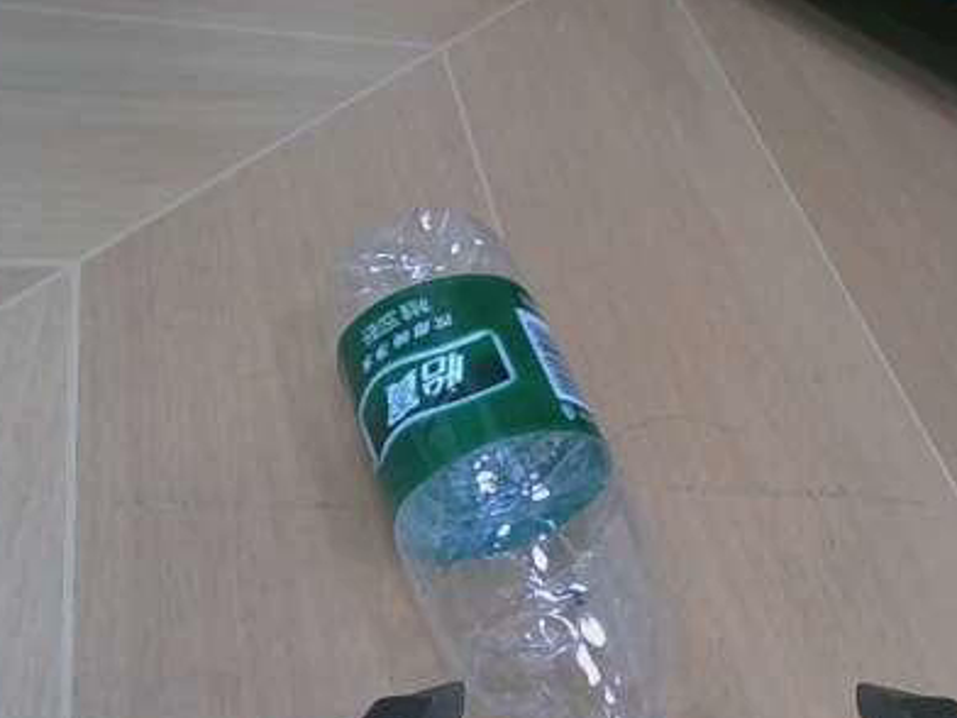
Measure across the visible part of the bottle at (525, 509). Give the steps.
Physical size ~ 5.9 cm
Edge pixels: (398, 552), (616, 479)
Size in the image = sqrt((616 - 398)**2 + (552 - 479)**2) = 230 px
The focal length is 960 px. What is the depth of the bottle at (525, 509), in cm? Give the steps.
Distance from the camera = focal length * physical size / size in the image = 960 * 5.9 / 230 = 24.6 cm
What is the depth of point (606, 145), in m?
0.417
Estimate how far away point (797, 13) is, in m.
0.541
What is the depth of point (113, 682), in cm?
23.1
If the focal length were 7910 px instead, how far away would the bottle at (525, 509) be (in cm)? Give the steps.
Distance from the camera = focal length * physical size / size in the image = 7910 * 5.9 / 230 = 202.9 cm
